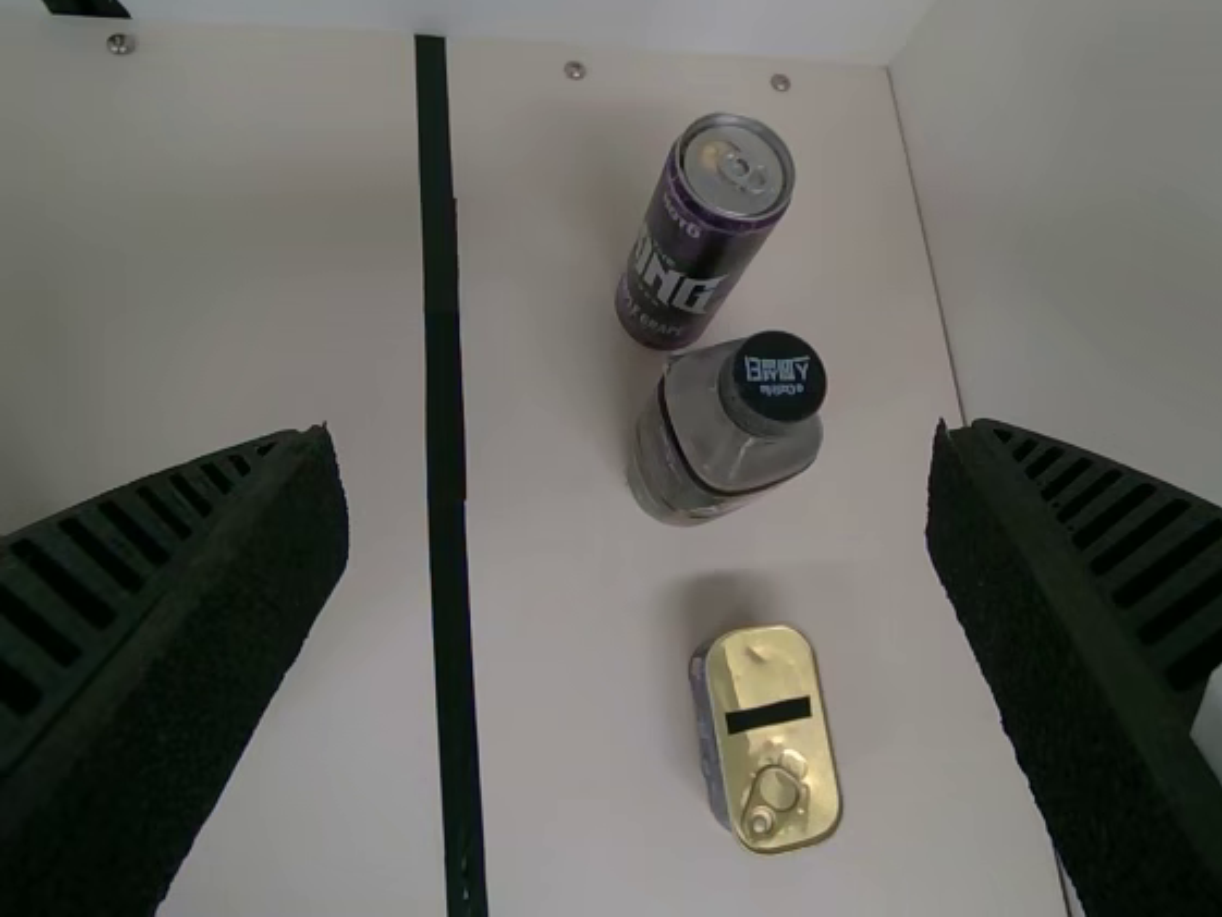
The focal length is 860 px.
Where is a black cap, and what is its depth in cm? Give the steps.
Position in the image: (776, 371)
Edges: (730, 377), (824, 377)
Size in the image = 824 - 730 = 94 px
Physical size ≈ 3.8 cm
Distance from the camera = focal length · physical size / size in the image = 860 · 3.8 / 94 = 34.8 cm
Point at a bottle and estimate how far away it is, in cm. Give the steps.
Position in the image: (728, 428)
Edges: (704, 348), (747, 499)
Size in the image = √((747 - 704)² + (499 - 348)²) = 157 px
Physical size ≈ 6.7 cm
Distance from the camera = focal length · physical size / size in the image = 860 · 6.7 / 157 = 36.7 cm
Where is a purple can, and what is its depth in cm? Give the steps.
Position in the image: (724, 188)
Edges: (652, 199), (745, 263)
Size in the image = √((745 - 652)² + (263 - 199)²) = 113 px
Physical size ≈ 5.2 cm
Distance from the camera = focal length · physical size / size in the image = 860 · 5.2 / 113 = 39.6 cm
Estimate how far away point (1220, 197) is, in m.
0.362
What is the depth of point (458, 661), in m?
0.421
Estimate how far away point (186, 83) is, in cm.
47.8
